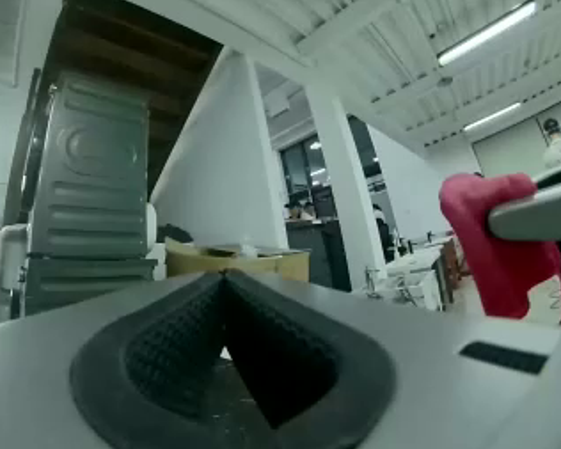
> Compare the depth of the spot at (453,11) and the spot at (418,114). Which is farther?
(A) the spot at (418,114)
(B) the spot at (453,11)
A
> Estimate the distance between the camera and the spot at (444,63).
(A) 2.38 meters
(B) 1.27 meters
A
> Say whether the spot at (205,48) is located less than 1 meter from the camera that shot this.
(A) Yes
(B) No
B
